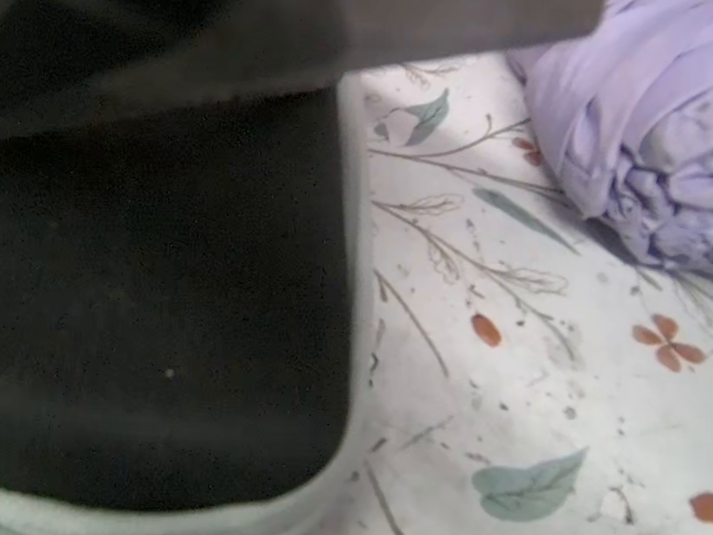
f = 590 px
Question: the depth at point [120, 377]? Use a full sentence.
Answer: By my estimate, point [120, 377] is 7.5 centimeters from the camera.

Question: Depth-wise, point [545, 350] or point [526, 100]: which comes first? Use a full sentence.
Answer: For point [545, 350] versus point [526, 100], closer to the camera is point [545, 350].

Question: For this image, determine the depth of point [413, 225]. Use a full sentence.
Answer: From the lens, point [413, 225] is about 16.4 centimeters away.

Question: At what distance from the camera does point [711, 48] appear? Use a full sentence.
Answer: Point [711, 48] appears at a camera distance of 15.5 centimeters.

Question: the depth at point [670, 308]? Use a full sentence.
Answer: The distance between the lens and point [670, 308] is 16.7 centimeters.

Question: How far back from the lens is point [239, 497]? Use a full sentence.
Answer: In this image, the depth of point [239, 497] is roughly 7.8 centimeters.

